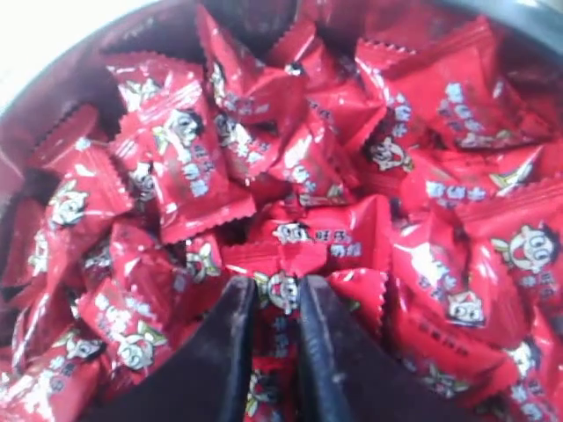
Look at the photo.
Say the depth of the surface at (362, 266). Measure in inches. 5.0 inches
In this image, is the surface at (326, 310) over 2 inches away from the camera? yes
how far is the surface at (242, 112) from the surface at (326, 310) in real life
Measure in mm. 64 millimeters
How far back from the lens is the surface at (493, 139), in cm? 10.9 centimeters
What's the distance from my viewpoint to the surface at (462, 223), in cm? 11.7 centimeters
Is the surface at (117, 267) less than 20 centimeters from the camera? yes
